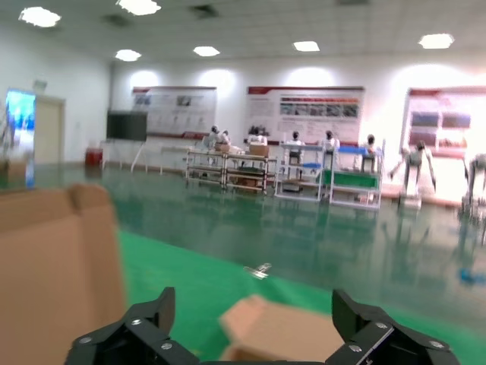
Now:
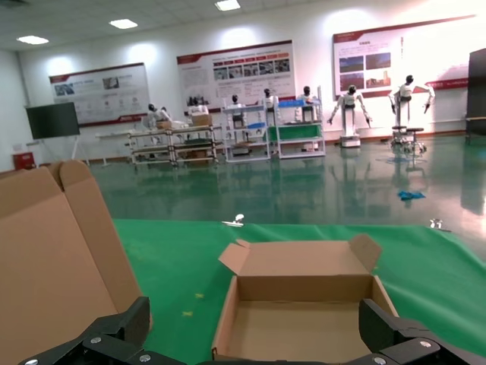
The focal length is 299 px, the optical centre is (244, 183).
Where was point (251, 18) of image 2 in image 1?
[327, 61]
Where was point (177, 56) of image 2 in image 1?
[248, 86]
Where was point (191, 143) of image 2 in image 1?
[244, 170]
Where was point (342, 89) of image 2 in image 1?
[410, 143]
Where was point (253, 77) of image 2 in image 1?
[317, 118]
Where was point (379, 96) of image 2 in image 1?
[451, 157]
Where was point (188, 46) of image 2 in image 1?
[261, 79]
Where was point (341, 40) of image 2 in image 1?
[417, 94]
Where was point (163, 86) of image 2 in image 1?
[230, 111]
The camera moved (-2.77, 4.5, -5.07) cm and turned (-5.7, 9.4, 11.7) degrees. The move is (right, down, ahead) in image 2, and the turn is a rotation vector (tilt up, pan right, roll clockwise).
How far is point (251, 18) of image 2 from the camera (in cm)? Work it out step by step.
Match in image 1: (327, 61)
Lens distortion: small
Without the rotation = (327, 61) rotated by (5.7, -9.4, -11.7) degrees = (249, 19)
Shift in x = 249 - 251 = -2 px, too small to triangulate
Depth by eye ≈ 566.7 cm
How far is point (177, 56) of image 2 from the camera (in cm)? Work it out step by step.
Match in image 1: (248, 86)
Lens distortion: small
Without the rotation = (248, 86) rotated by (5.7, -9.4, -11.7) degrees = (174, 56)
Shift in x = 174 - 177 = -3 px, too small to triangulate
Depth by eye ≈ 599.3 cm
